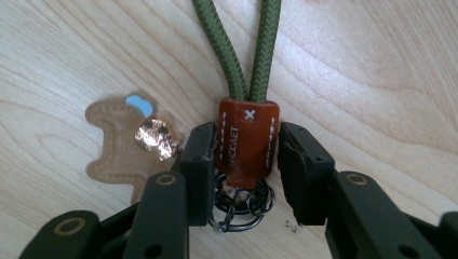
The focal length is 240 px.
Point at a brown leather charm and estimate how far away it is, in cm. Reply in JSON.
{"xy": [248, 119], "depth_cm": 8.1}
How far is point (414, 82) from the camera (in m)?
0.103
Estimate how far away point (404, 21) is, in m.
0.094
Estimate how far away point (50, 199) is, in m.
0.113
